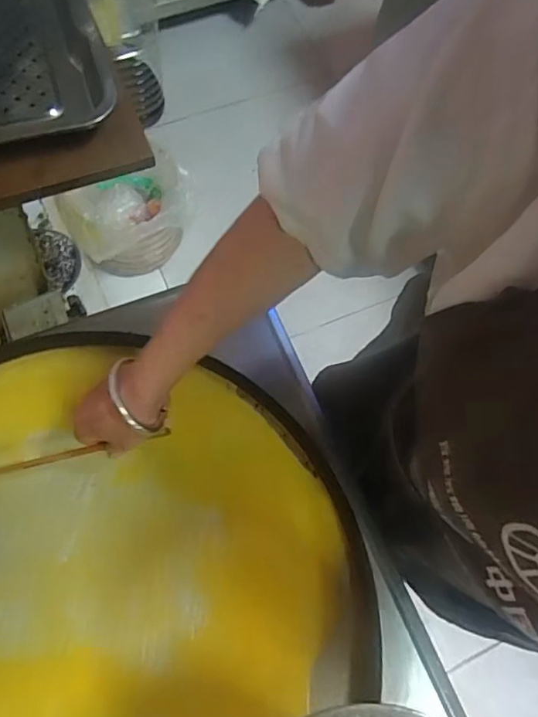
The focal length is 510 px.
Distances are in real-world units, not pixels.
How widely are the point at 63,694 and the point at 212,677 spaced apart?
13.1 centimetres

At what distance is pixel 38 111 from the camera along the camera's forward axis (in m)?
0.492

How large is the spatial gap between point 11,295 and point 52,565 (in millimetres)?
456

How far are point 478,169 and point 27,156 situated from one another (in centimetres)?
45.4

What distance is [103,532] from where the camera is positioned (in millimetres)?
504

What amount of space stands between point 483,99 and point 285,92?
171.2 centimetres

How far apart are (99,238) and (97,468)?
2.598 feet

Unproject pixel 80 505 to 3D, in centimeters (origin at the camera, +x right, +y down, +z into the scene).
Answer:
(-19.4, 14.1, 50.6)

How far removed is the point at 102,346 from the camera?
0.547 meters

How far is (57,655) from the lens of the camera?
46.8cm

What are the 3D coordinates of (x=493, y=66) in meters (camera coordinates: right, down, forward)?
(0.082, -0.112, 0.187)

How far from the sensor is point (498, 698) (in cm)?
127.1

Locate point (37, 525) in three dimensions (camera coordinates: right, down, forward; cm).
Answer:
(-23.0, 15.7, 49.2)

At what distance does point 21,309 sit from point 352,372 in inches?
20.26

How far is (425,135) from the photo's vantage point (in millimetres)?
224

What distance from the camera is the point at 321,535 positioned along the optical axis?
1.739 feet

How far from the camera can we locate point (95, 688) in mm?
466

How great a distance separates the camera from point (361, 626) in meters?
0.485
